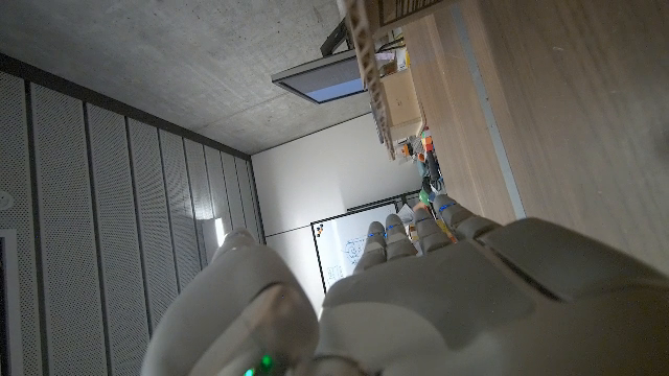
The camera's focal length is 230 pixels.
**Tell me the distance between the camera and point 62,46. Answer in cm.**
100 centimetres.

**Could you estimate how far point 197,258 is from the camera? Answer in cm.**
169 centimetres.

**How far into the scene is point 96,185, counting from the camera? Answer in cm.**
123 centimetres.

**Camera-to-point 157,47 range? Answer in cm.**
111 centimetres.

